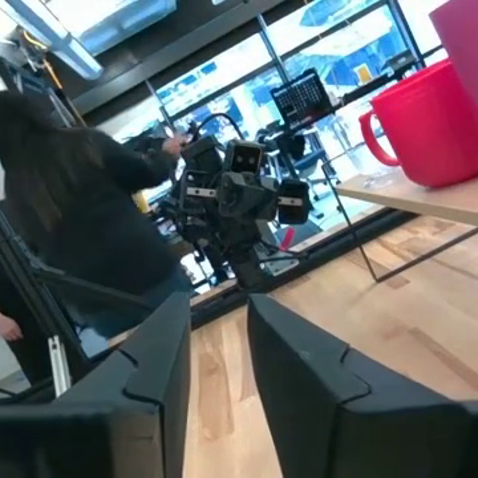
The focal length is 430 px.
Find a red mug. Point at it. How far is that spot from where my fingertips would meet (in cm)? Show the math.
Where the fingertips would meet: at (230, 312), depth: about 10.9 cm
Red mug: at (442, 140), depth: about 32.9 cm
Forward = object depth - fingertip depth = 32.9 - 10.9 = 22.0 cm
Right of the fingertips: about 18.5 cm
Down from the fingertips: about -9.4 cm
Straight-line distance = sqrt(forward^2 + right^2 + down^2) = sqrt(22.0^2 + 18.5^2 + (-9.4)^2) = 30.2 cm
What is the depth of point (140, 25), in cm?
410.1
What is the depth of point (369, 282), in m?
0.606
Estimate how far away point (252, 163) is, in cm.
61.8
